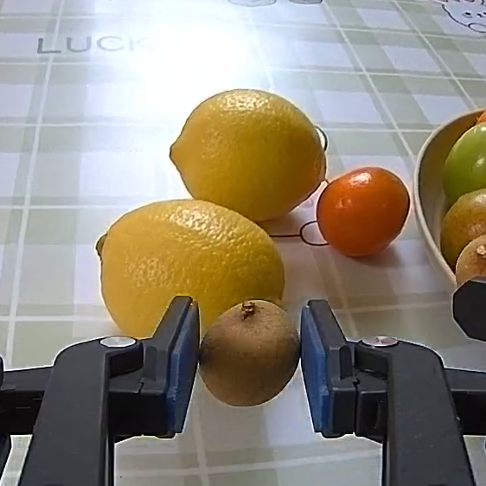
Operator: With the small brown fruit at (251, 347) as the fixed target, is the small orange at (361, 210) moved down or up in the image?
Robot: down
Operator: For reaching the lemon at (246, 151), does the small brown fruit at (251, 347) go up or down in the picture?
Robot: up
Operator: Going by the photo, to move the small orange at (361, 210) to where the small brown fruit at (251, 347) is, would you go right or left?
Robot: left
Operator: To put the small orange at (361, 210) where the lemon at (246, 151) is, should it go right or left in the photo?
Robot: left
